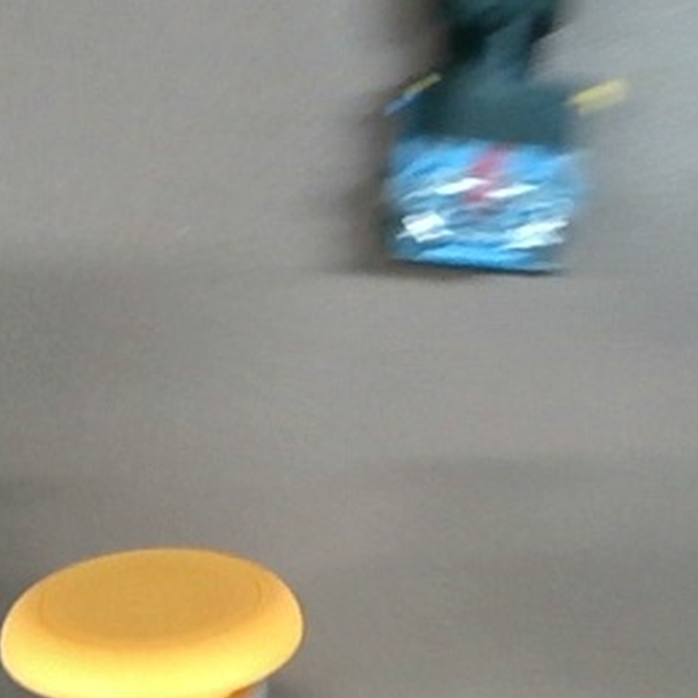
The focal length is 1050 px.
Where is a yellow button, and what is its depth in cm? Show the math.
Pixel: (141, 640)
Opposite edges: (1, 642), (297, 642)
Apparent span = 297 - 1 = 296 px
Real span ≈ 3.9 cm
Depth = focal length * real span / apparent span = 1050 * 3.9 / 296 = 13.8 cm
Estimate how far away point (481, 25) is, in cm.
20.3
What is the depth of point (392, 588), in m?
0.25
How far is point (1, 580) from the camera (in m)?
0.25
